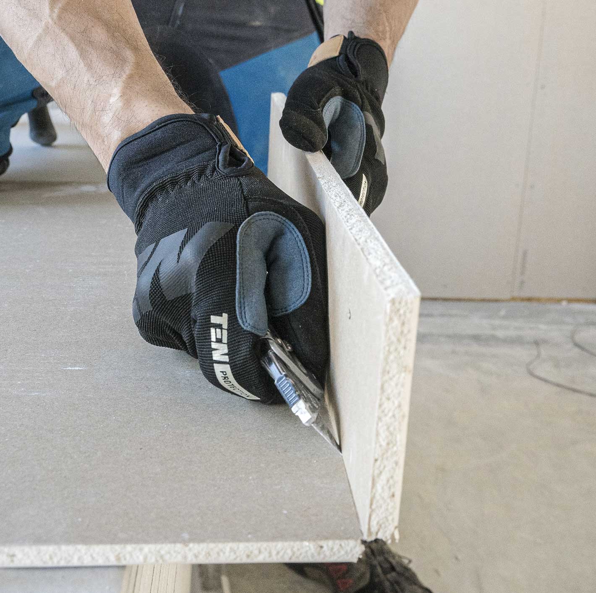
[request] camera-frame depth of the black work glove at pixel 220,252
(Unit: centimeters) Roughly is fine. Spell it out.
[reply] fifty centimetres
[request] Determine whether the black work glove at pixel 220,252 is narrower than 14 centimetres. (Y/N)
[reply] Y
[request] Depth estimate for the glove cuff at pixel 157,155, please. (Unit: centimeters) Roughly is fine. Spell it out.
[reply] fifty-eight centimetres
